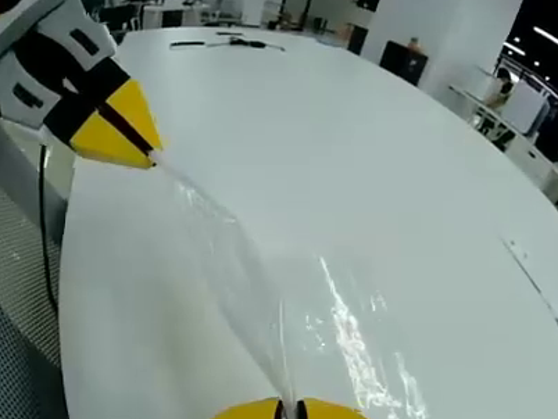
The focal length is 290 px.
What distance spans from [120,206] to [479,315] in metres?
0.398

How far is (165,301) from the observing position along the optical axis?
0.662 ft

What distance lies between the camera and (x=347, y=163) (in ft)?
1.357

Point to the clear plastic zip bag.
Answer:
(261,297)

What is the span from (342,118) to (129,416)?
0.564 meters

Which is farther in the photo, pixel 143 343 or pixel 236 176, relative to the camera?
pixel 236 176

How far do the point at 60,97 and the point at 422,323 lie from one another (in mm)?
325

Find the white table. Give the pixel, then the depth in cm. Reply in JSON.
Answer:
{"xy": [426, 151], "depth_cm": 54.3}

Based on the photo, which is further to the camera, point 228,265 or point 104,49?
point 228,265

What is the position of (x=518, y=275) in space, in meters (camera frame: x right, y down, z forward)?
(0.355, 0.081, 0.318)

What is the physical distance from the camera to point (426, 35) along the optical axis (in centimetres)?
176.5

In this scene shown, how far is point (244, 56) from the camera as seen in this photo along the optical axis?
32.89 inches

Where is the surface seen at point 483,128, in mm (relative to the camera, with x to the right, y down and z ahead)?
(2288, -1032, 2656)

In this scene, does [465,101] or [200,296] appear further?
[465,101]

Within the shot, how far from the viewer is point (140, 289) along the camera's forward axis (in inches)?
8.06

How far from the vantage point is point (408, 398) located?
17.3 cm

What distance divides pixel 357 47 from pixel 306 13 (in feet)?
8.066

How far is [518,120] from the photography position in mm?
1514

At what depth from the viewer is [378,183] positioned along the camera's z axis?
0.390m
